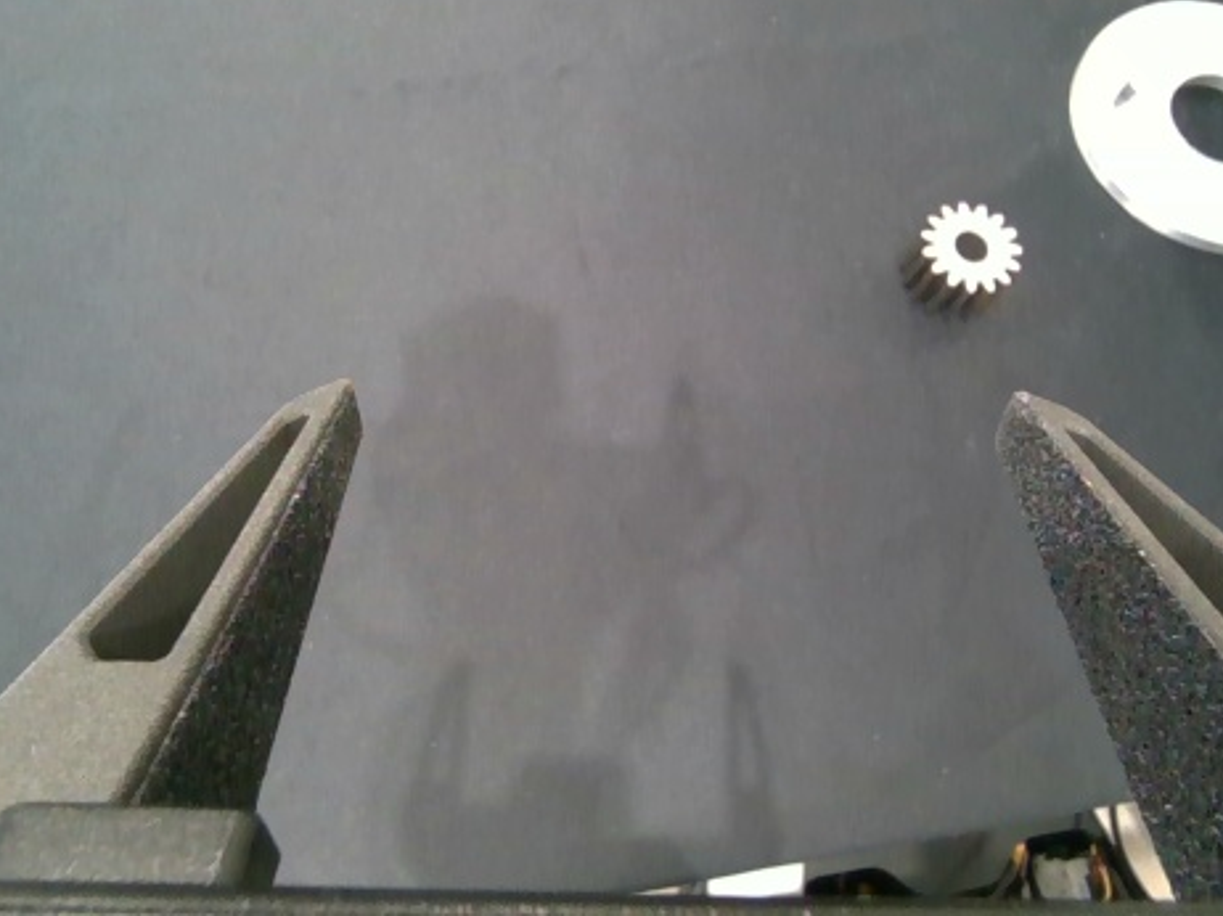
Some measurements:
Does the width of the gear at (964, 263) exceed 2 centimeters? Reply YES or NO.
YES.
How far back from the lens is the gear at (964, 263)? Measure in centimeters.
35.7 centimeters.
